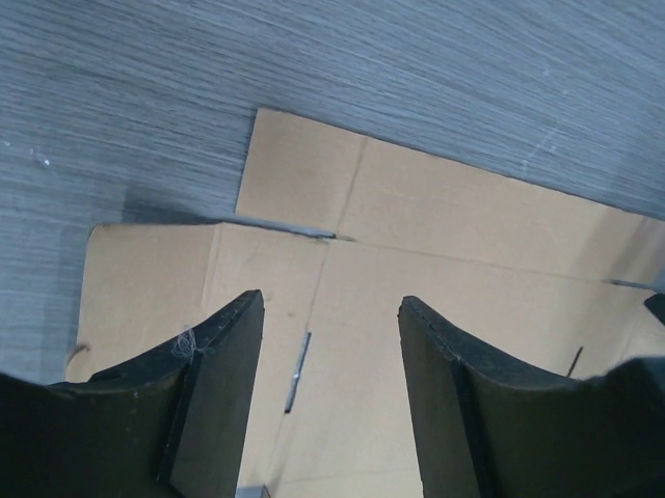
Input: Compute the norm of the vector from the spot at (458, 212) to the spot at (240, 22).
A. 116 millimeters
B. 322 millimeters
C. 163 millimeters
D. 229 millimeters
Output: C
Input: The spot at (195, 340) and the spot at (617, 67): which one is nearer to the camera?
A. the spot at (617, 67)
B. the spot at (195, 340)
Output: B
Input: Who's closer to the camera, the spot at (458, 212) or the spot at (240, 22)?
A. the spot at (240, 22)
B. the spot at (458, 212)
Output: A
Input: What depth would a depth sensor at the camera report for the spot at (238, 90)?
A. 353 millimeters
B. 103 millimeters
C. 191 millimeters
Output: C
